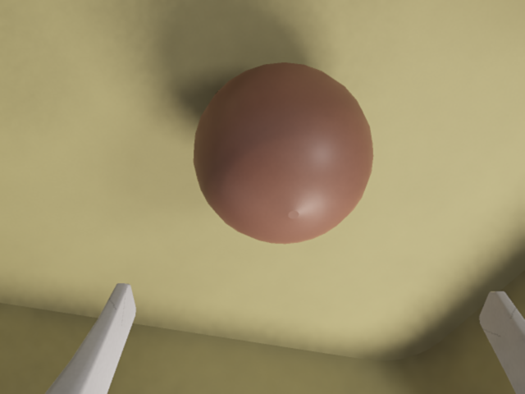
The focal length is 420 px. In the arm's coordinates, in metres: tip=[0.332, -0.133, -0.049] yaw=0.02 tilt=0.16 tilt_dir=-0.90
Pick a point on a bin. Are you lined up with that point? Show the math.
Bin: at (223, 288)
Where the gripper would land: (295, 239)
Offset right in the image ≈ -0.029 m
Offset up in the image ≈ -0.080 m
Image right, in the arm's axes = (cos(yaw), sin(yaw)) = (cos(0.02), sin(0.02)) = (1.000, 0.020)
Image up, in the arm's axes = (-sin(yaw), cos(yaw)) = (-0.020, 1.000)
Move = offset right × image right + offset up × image up = -0.029 × (1.000, 0.020) + (-0.080) × (-0.020, 1.000) = (-0.027, -0.081) m
Target = tip + move = (0.332, -0.133) + (-0.027, -0.081) = (0.305, -0.214) m
Length of the move = √((-0.027)² + (-0.081)²) = 0.085 m
Lined up (within 0.02 m)? 0.085 ≥ 0.02, so no
